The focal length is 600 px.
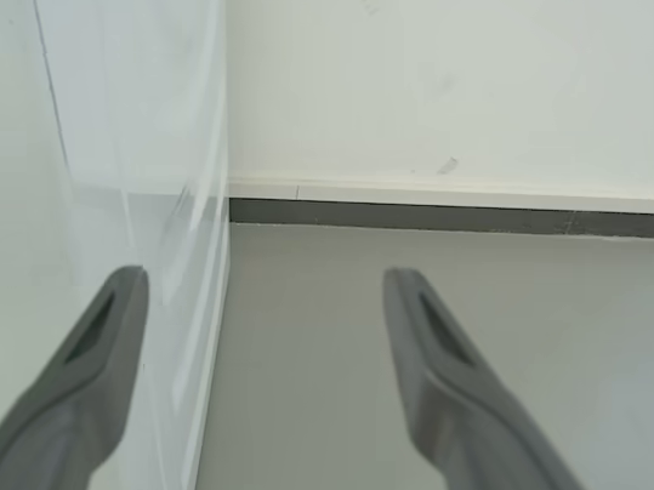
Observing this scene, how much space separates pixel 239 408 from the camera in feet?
2.101

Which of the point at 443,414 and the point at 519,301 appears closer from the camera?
the point at 443,414

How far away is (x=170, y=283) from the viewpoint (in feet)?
1.210

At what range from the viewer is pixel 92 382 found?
8.1 centimetres

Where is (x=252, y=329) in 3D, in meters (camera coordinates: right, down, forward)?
(-0.092, 0.103, 0.739)

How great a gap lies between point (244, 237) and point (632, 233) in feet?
1.874

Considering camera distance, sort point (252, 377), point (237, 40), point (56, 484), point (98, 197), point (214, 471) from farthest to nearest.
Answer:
point (237, 40) → point (252, 377) → point (214, 471) → point (98, 197) → point (56, 484)

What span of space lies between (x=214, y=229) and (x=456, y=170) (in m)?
0.406

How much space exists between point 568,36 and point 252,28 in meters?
0.388

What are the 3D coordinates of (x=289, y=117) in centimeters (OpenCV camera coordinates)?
(-5.3, -17.7, 82.6)

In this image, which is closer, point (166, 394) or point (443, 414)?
point (443, 414)

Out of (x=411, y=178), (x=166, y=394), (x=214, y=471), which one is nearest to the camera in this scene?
(x=166, y=394)

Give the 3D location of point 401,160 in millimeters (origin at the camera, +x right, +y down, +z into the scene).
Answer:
(101, -119, 863)

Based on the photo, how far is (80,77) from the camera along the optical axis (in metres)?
0.190

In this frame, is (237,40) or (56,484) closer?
(56,484)

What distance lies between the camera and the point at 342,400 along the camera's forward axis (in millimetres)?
659

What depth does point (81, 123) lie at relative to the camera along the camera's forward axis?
0.193m

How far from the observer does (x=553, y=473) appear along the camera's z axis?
0.244ft

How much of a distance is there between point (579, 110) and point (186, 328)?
2.050ft

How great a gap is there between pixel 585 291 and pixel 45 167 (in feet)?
2.587

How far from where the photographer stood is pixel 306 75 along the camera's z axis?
2.608 ft

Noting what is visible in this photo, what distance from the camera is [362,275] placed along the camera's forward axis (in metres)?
0.835

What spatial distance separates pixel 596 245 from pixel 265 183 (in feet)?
1.621
